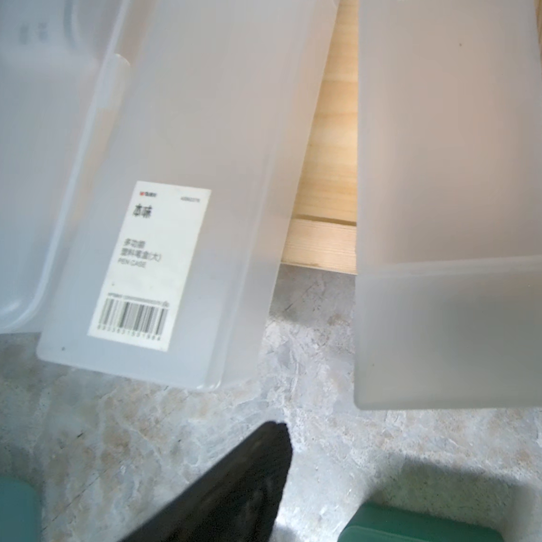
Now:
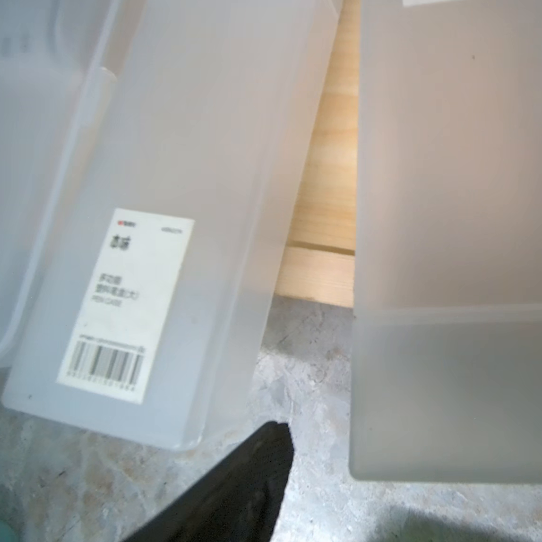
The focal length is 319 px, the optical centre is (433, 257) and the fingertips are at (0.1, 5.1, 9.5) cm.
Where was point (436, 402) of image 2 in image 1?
[428, 342]
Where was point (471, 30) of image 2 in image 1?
[458, 22]
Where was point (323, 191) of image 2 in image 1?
[324, 168]
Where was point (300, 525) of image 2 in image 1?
[307, 473]
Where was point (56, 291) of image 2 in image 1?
[86, 254]
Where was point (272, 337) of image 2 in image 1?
[278, 306]
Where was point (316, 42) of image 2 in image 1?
[317, 32]
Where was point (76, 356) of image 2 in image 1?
[105, 311]
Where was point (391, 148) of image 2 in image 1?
[387, 127]
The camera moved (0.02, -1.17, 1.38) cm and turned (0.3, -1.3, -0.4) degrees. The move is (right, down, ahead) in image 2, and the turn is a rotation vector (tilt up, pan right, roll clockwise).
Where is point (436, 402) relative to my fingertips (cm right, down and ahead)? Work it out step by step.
Same point in image 1: (428, 342)
Lens distortion: small
With the camera's turn undone = (428, 342) rotated by (-0.3, 1.3, 0.4) degrees = (435, 344)
Parallax in y = 344 - 402 = -58 px
Pixels from centre = 344 - 257 = 87 px
Depth = (focal length * move down - pixels from centre * move ahead) / parallax = (319 * (-1.17) - 87 * 1.38) / (-58) = (-373.23 - 120.06) / (-58) = -493.29 / (-58) = 8.5 cm
Right of the camera ≈ 0.1 cm
Down from the camera ≈ 3.6 cm
Offset = (right, down, depth) - fingertips = (0.1, 3.6, 8.5) - (0.1, 5.1, 9.5) = (0.0, -1.5, -1.0) cm
Between the fingers? maybe
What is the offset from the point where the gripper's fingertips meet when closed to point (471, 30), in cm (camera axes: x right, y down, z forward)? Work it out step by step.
Same point in image 1: (458, 22)
Lens distortion: small
With the camera's turn undone = (458, 22) rotated by (-0.3, 1.3, 0.4) degrees = (467, 24)
Parallax in y = 24 - 30 = -6 px, too small to triangulate
Depth ≈ 11.7 cm
Right of the camera ≈ 1.4 cm
Down from the camera ≈ -7.8 cm
Offset = (right, down, depth) - fingertips = (1.4, -7.8, 11.7) - (0.1, 5.1, 9.5) = (1.3, -12.9, 2.2) cm
Between the fingers? no
